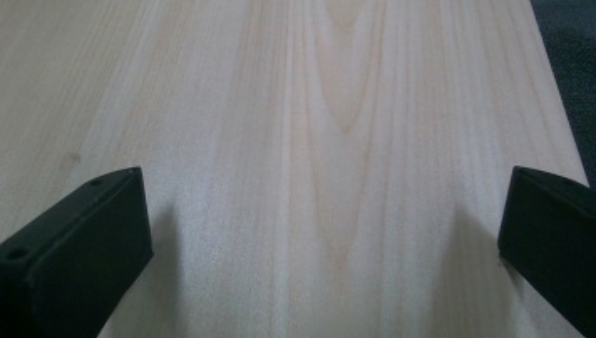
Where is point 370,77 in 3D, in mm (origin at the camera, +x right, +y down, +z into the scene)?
(25, -31, 123)

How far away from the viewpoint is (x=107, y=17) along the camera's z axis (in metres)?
0.132

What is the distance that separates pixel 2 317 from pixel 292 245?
0.205 ft

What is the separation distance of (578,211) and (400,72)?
0.233 ft

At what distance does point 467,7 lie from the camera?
0.137 meters

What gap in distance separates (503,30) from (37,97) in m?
0.165

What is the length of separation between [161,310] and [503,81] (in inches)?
4.99

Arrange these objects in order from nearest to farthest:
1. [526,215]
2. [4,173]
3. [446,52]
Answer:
1. [526,215]
2. [4,173]
3. [446,52]

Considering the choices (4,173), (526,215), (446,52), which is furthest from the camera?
(446,52)

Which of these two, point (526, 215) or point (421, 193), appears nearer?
point (526, 215)

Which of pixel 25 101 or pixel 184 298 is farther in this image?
pixel 25 101

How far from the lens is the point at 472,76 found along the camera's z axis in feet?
0.406

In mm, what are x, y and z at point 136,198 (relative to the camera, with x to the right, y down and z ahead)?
(-35, 6, 77)

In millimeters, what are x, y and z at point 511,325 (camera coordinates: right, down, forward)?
(53, 39, 92)

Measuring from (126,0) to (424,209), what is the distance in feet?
0.431

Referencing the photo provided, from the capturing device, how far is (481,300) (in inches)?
3.71

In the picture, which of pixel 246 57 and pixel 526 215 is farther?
pixel 246 57

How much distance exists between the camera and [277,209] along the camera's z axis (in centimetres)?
10.3

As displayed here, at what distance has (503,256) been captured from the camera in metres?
0.099

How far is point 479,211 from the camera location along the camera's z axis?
10.4cm

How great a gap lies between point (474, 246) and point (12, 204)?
0.130 m

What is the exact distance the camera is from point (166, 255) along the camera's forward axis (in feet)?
0.318

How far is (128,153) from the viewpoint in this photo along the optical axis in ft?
0.358
